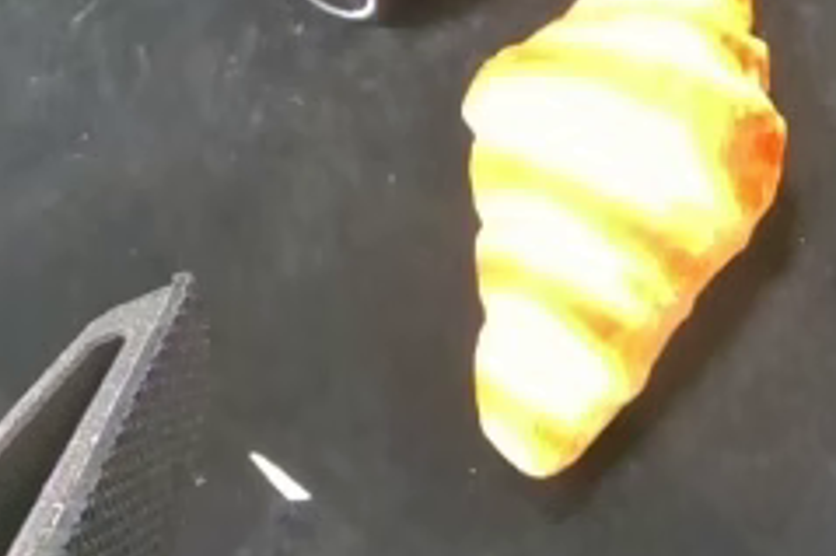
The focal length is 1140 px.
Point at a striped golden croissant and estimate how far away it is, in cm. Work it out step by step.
Position in the image: (627, 124)
Edges: (482, 207), (775, 193)
Apparent span = √((775 − 482)² + (207 − 193)²) = 293 px
Actual span ≈ 7.4 cm
Distance from the camera = focal length × actual span / apparent span = 1140 × 7.4 / 293 = 28.8 cm
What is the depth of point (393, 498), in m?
0.31
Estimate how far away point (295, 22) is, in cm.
36.2
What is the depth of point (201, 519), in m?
0.32
